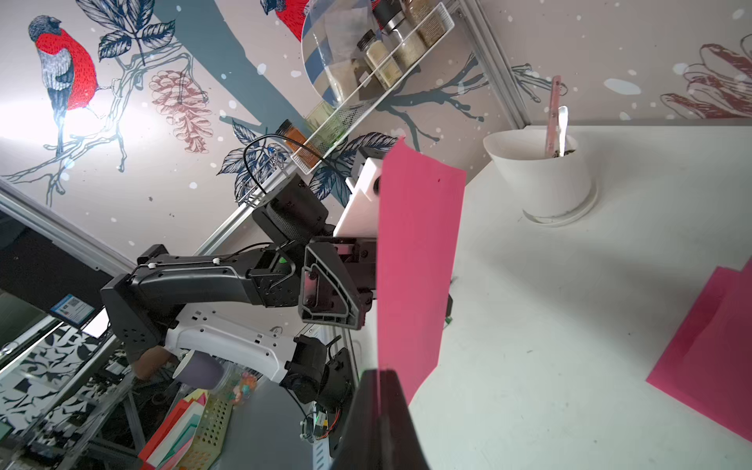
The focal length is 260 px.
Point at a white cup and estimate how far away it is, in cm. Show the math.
Position in the image: (552, 185)
Endpoints: (520, 129), (574, 219)
Size in the image = sqrt((574 - 520)^2 + (219 - 129)^2) = 105 px
Real size: about 17.2 cm
Depth = focal length * real size / size in the image = 260 * 17.2 / 105 = 42.6 cm
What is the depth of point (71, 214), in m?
0.615
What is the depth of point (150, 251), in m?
0.384
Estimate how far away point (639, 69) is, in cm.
47.0
